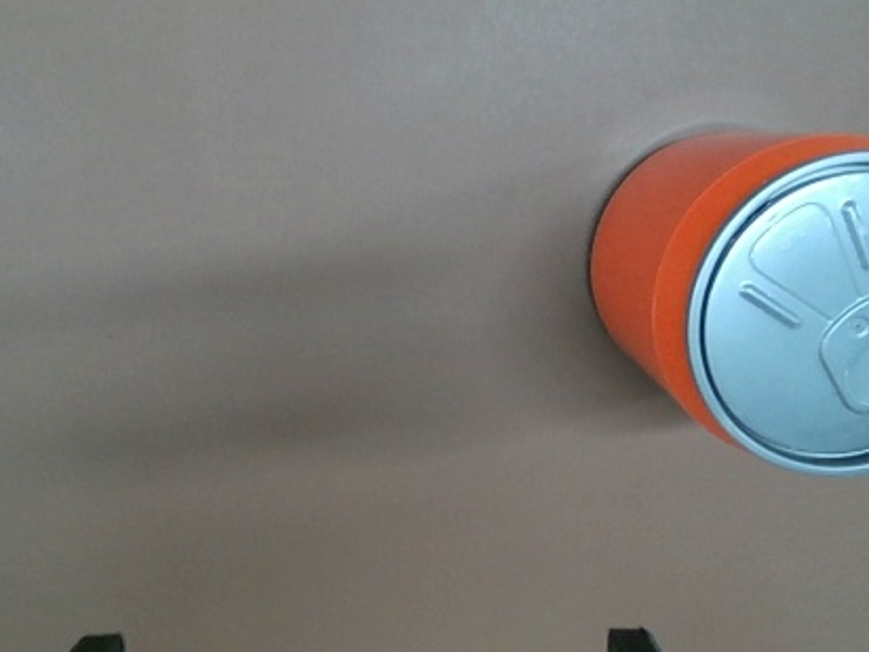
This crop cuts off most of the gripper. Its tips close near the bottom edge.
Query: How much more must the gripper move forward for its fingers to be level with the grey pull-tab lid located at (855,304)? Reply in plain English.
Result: 24.2cm more.
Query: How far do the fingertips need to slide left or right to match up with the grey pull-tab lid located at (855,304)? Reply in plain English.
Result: For the grey pull-tab lid located at (855,304): 22.6cm to the right.
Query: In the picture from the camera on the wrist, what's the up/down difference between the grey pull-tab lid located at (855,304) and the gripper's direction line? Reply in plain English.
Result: Offset is 5.2cm up.
